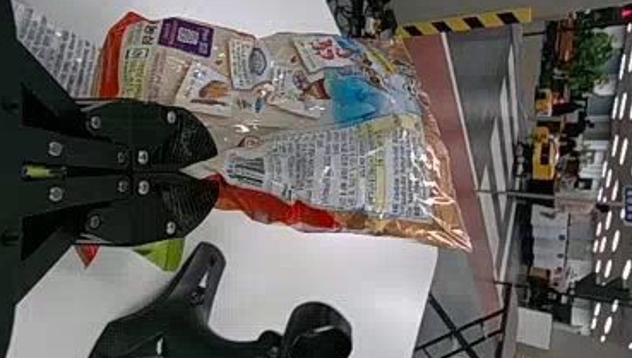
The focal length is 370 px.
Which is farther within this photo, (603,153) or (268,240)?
(603,153)

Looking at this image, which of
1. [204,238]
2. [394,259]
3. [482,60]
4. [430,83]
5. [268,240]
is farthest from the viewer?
[482,60]

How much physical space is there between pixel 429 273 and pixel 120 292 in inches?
34.98

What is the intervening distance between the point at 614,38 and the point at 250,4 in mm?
10563

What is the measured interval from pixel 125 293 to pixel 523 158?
8840 mm

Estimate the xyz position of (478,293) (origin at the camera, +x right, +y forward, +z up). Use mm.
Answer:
(2393, 5381, -1687)

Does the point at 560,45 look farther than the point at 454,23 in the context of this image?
Yes

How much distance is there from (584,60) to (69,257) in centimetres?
1072.3

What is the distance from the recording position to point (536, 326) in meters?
7.294

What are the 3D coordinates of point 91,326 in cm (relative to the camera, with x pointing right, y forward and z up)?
(-18.9, 32.4, -12.5)

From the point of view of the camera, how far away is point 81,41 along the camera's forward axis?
25.3 centimetres

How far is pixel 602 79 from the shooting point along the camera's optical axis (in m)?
8.504

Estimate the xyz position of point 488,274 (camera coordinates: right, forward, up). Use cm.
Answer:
(282.0, 595.3, -156.3)

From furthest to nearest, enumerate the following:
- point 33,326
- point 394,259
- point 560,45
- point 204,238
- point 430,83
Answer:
point 560,45 → point 430,83 → point 394,259 → point 204,238 → point 33,326

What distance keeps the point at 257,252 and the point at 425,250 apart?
26.30 inches

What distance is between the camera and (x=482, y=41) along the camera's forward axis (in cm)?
453.9

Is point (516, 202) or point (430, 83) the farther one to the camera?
point (516, 202)

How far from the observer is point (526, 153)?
25.643 feet

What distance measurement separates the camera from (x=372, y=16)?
6.707 feet

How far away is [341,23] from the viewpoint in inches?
73.11

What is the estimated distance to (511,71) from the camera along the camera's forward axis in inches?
252.76

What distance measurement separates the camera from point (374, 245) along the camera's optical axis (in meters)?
0.758

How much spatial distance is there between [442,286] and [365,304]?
3443 millimetres
